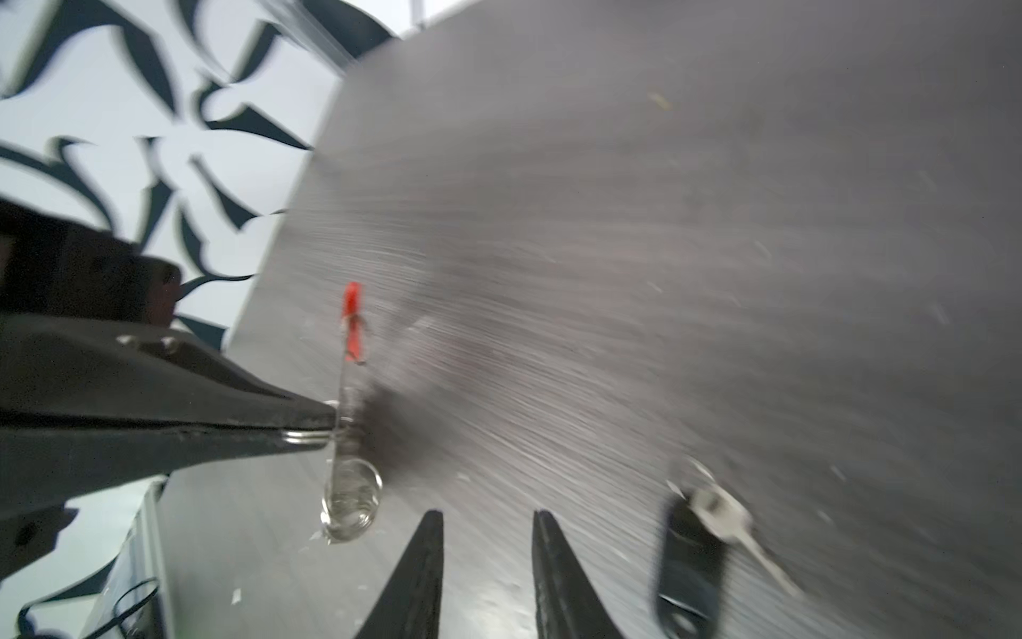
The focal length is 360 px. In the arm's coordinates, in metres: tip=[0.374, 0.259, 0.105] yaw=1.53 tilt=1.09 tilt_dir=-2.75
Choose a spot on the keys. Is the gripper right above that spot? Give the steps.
Keys: pixel (691, 553)
Where the gripper would land: (607, 522)
Error right in the image ≈ 0.031 m
Error up in the image ≈ -0.009 m
Image right, in the arm's axes = (cos(yaw), sin(yaw)) = (cos(1.53), sin(1.53)) = (0.041, 0.999)
Image up, in the arm's axes = (-sin(yaw), cos(yaw)) = (-0.999, 0.041)
Move = error right × image right + error up × image up = 0.031 × (0.041, 0.999) + (-0.009) × (-0.999, 0.041) = (0.010, 0.031) m
Goal = tip + move = (0.374, 0.259) + (0.010, 0.031) = (0.384, 0.290) m
Length of the move = √(0.010² + 0.031²) = 0.033 m
Lined up (within 0.02 m)? 0.033 ≥ 0.02, so no
